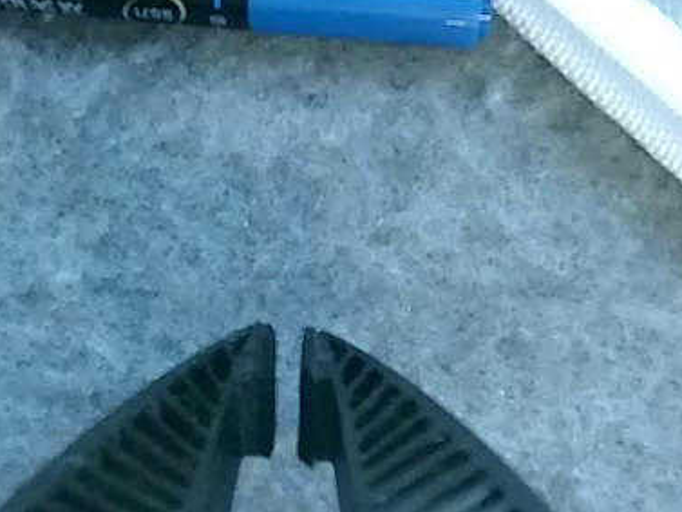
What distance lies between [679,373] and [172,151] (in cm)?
9.1

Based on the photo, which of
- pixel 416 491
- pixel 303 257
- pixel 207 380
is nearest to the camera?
pixel 416 491

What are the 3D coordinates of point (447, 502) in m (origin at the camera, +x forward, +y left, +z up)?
(0.092, -0.012, -0.027)

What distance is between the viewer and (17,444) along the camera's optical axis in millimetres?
131

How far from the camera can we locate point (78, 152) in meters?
0.14

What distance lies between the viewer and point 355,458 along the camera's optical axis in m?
0.10

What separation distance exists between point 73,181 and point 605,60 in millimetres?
90

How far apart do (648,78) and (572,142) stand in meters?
0.02

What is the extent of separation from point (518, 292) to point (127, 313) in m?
0.06

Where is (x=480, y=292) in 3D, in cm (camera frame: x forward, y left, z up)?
(13.5, -2.3, -0.6)

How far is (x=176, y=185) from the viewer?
136mm

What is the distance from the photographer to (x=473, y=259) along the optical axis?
0.14 metres

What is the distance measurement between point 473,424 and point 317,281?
0.111ft

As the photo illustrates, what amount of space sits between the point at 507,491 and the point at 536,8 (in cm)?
8.0

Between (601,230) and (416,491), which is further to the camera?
(601,230)

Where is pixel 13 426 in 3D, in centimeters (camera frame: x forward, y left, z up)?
(13.1, 5.2, -2.7)

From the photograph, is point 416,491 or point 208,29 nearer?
point 416,491

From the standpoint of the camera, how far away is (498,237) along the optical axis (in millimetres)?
136

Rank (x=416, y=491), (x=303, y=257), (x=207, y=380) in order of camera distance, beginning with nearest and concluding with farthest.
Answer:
(x=416, y=491)
(x=207, y=380)
(x=303, y=257)

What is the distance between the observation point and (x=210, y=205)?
0.444 feet

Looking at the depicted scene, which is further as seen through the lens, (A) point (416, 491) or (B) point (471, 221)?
(B) point (471, 221)

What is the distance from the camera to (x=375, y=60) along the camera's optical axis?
13.8 cm

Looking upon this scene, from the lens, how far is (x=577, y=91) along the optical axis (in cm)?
13.8
